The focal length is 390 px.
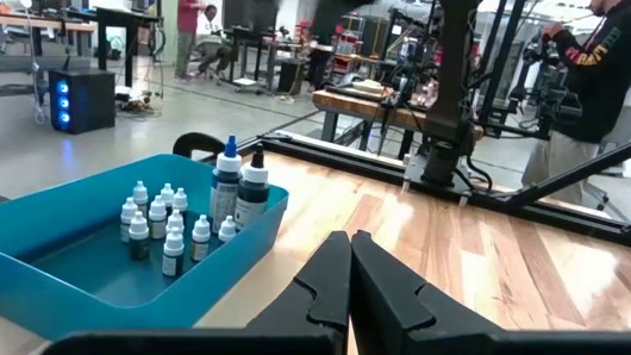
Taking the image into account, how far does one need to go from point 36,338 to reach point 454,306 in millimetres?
346

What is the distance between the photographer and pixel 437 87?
66.4 centimetres

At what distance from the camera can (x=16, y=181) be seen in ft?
7.37

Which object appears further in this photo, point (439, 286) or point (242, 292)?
point (439, 286)

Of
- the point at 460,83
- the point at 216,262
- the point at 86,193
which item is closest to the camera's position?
the point at 216,262

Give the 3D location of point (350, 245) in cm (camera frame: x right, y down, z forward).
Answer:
(0.8, 1.6, 9.2)

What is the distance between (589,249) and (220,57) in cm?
452.1

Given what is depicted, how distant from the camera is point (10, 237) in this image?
1.119 feet

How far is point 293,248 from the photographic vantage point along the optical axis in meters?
0.48

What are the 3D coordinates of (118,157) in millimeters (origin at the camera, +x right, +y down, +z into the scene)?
(-1441, -143, 2823)

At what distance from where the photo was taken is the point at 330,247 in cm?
9.1

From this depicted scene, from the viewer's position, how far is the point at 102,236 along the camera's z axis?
0.42m

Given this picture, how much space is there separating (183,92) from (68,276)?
4670 mm

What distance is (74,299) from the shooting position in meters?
0.26

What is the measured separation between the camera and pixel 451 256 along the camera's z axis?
20.95 inches

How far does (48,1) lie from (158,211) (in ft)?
11.24

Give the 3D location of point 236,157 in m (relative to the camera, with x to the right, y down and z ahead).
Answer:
(-0.093, -0.023, 0.456)

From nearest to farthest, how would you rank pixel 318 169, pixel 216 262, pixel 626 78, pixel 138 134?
pixel 216 262 → pixel 318 169 → pixel 626 78 → pixel 138 134

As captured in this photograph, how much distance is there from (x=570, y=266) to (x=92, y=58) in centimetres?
404.5

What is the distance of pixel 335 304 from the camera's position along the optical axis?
0.211 feet

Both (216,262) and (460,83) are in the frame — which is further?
(460,83)

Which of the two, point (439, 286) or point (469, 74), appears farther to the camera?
point (469, 74)

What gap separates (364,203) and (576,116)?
57.21 inches
